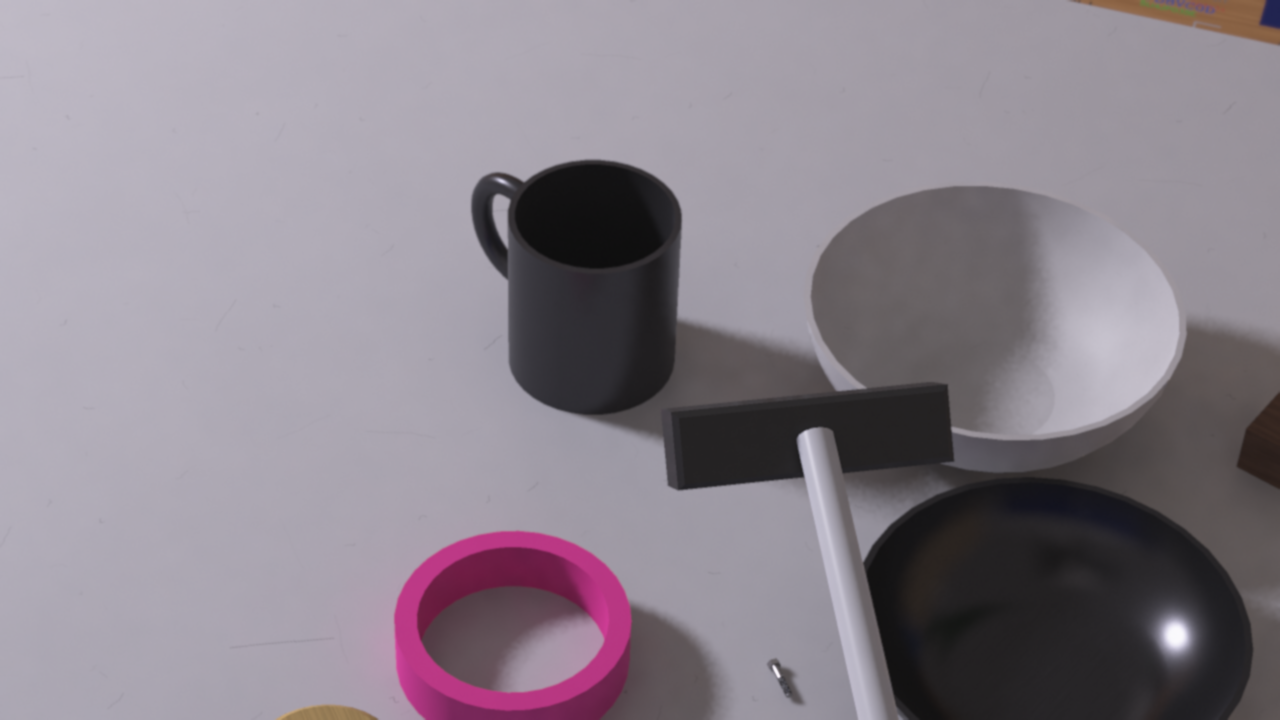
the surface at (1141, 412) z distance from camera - 1.2 metres
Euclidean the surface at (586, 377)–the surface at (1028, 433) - 0.2 metres
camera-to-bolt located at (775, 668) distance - 1.1 metres
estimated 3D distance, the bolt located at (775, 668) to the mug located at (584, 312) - 0.2 metres
